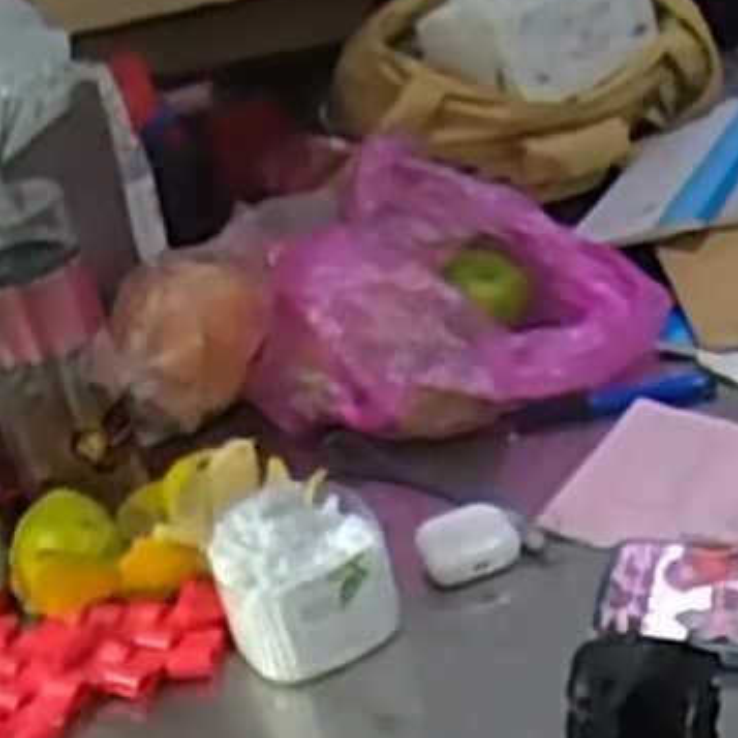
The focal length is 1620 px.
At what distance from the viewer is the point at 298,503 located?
792mm

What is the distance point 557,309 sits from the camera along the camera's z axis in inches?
39.28

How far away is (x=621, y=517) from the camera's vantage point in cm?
79.5

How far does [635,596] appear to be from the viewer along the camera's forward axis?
0.725 meters

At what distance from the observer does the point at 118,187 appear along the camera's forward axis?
1.026 meters

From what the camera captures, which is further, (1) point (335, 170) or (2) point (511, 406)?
(1) point (335, 170)

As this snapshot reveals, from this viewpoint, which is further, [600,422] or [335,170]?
[335,170]

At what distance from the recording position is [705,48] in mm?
1252

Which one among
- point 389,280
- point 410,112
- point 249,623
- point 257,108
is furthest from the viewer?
point 257,108

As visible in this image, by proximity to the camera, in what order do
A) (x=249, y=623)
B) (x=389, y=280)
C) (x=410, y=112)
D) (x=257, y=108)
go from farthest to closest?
(x=257, y=108)
(x=410, y=112)
(x=389, y=280)
(x=249, y=623)

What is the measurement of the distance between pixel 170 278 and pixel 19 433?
13.7 centimetres

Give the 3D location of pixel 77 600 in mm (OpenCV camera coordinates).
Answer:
(-139, 111, 798)

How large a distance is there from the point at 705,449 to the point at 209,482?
0.265 metres

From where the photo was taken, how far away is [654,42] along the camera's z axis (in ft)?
3.916

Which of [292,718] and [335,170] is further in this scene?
[335,170]

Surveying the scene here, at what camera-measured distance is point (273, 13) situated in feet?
3.882

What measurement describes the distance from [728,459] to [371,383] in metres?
0.196

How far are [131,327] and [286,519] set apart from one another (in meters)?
0.217

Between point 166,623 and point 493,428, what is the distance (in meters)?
0.223

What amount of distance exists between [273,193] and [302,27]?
0.452 ft

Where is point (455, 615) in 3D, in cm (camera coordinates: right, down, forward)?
(4.2, 11.8, 78.4)

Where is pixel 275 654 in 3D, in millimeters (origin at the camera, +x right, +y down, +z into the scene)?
(-41, 128, 738)

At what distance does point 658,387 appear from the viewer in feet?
2.950
